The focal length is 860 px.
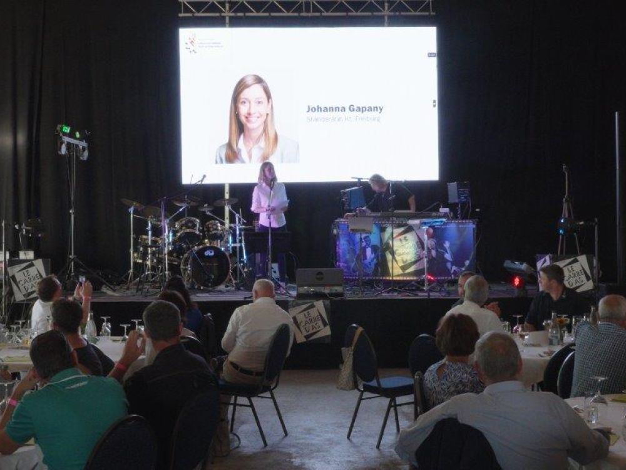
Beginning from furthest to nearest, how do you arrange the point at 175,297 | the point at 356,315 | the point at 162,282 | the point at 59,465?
the point at 162,282 > the point at 356,315 > the point at 175,297 > the point at 59,465

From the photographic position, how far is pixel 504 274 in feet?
41.6

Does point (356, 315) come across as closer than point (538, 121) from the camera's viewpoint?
Yes

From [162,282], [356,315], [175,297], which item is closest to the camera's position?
[175,297]

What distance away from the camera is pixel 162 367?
13.3ft

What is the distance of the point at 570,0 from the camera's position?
41.5 feet

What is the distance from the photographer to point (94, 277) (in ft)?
38.7

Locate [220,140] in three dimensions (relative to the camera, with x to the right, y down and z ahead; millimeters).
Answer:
(-1323, -1350, 12296)

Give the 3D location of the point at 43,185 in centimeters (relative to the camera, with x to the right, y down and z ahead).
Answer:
(-396, -73, 1274)

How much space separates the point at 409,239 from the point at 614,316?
649cm

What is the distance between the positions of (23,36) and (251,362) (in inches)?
311

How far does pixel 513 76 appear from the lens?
41.7 feet

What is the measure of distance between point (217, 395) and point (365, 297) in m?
5.94

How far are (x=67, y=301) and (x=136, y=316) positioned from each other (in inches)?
193

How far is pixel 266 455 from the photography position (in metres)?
6.33

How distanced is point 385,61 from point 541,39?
7.94ft

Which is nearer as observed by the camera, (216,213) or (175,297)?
(175,297)

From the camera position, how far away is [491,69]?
501 inches

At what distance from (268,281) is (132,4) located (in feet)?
23.1

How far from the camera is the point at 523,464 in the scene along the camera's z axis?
127 inches

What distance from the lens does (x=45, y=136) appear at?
41.8 feet

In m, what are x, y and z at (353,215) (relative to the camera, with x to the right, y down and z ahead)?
(0.51, -0.24, 10.97)

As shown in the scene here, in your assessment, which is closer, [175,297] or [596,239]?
[175,297]
